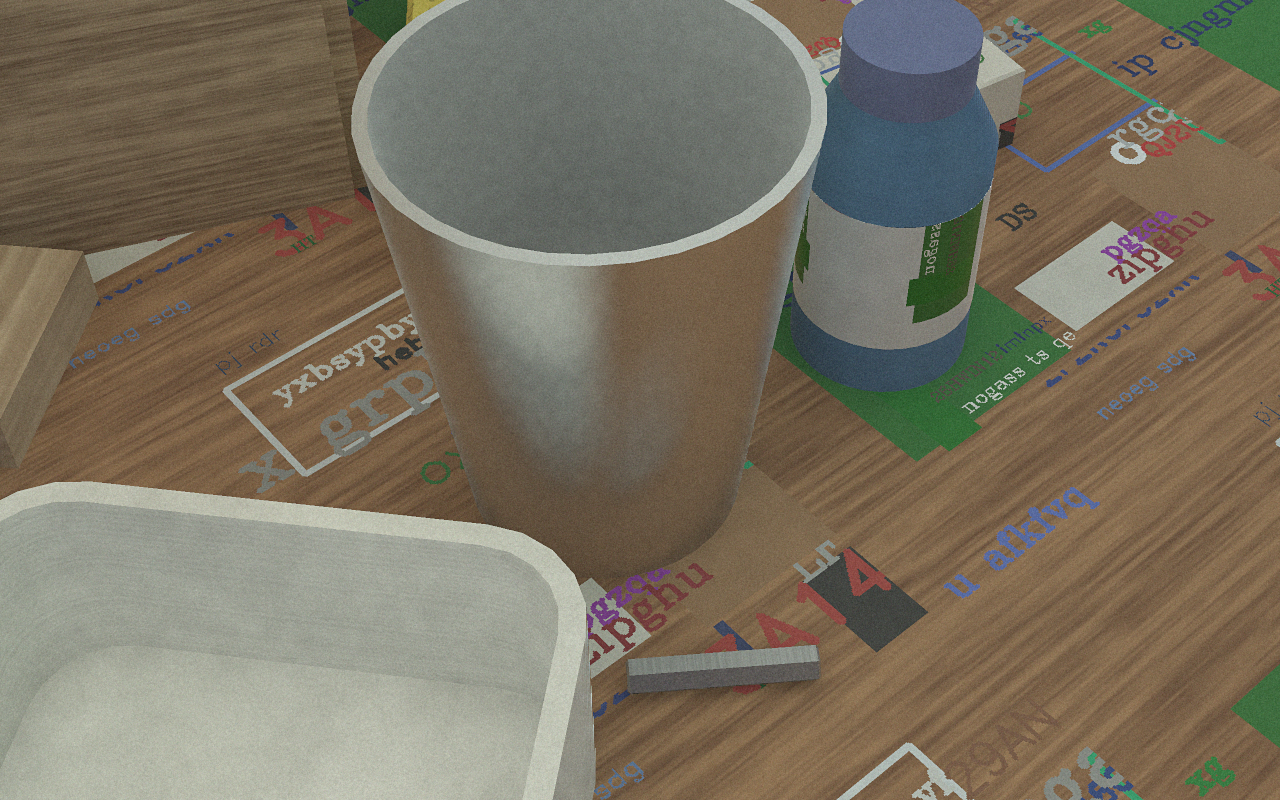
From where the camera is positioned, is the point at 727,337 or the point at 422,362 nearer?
the point at 727,337

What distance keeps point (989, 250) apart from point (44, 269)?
241mm

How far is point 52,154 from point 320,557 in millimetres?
158

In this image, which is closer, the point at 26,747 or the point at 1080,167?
the point at 26,747

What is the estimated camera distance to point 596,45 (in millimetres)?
374

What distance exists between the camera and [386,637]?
364 mm

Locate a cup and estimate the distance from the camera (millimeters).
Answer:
[595, 159], 393 millimeters

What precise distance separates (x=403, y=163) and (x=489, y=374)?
5.0 cm

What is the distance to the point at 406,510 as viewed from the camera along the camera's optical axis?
1.340ft

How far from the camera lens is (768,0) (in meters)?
0.495

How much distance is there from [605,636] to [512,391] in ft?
0.230

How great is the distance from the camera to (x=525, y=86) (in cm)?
37.7

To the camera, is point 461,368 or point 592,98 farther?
point 592,98

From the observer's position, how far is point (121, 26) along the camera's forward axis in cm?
42.4

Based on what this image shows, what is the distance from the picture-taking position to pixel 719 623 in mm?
386

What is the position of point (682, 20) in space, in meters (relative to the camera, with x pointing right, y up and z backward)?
(0.009, 0.078, -0.366)

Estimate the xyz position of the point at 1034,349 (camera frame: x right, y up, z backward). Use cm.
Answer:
(9.8, 1.3, -44.0)

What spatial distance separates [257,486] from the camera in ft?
1.358
